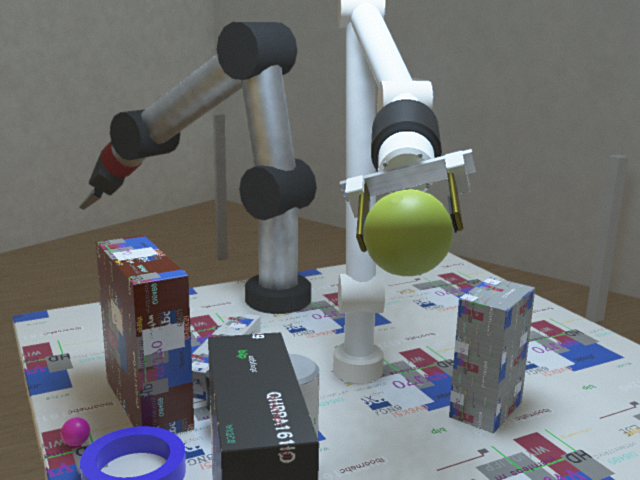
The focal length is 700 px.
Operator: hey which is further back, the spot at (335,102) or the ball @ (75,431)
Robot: the spot at (335,102)
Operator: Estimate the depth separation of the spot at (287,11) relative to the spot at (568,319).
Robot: 347.7 cm
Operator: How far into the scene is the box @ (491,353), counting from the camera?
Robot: 80.8 cm
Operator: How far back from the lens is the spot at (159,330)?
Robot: 77.0 cm
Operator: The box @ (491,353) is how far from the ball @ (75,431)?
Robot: 47.5 cm
